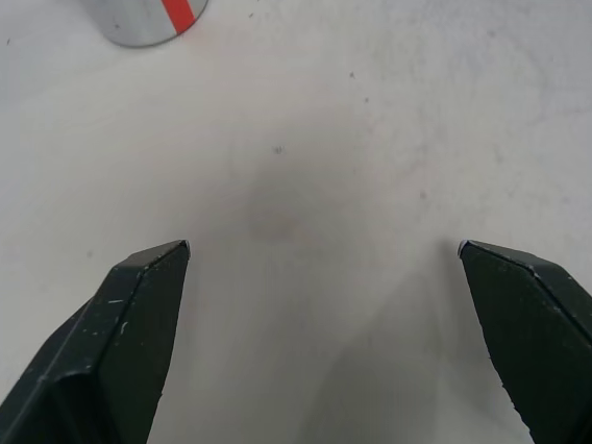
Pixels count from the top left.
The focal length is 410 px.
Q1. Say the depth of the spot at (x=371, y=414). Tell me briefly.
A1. Looks like 10.2 centimeters.

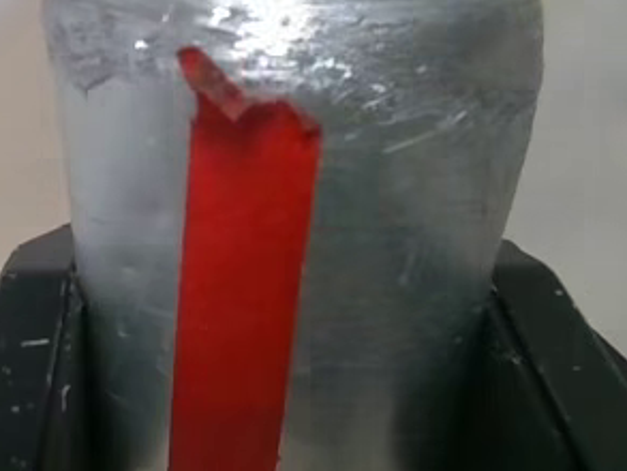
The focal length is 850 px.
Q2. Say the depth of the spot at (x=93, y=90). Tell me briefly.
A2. Looks like 6.4 centimeters.

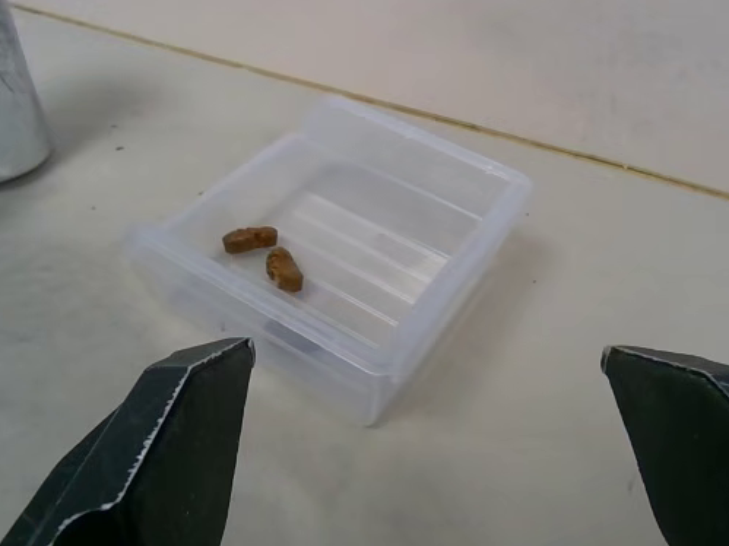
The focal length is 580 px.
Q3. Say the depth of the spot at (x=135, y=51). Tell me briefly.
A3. Looks like 33.8 centimeters.

